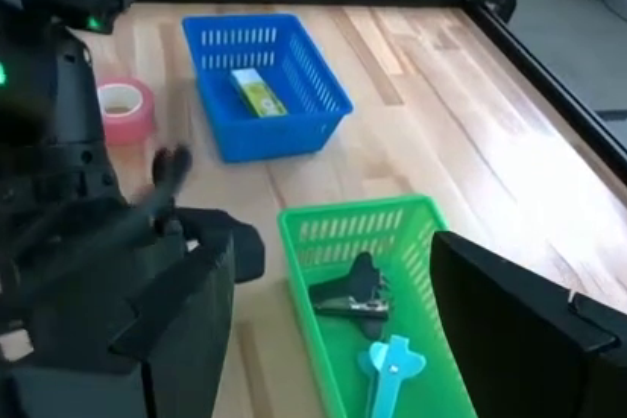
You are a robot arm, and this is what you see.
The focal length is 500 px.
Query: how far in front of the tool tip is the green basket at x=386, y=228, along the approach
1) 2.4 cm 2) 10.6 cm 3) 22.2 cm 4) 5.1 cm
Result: 3
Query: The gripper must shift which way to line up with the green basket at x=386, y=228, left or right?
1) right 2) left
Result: 1
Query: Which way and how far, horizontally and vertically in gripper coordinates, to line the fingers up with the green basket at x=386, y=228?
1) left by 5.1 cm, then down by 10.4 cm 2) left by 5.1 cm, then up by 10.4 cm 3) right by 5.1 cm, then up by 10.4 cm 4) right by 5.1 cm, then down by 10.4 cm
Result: 4
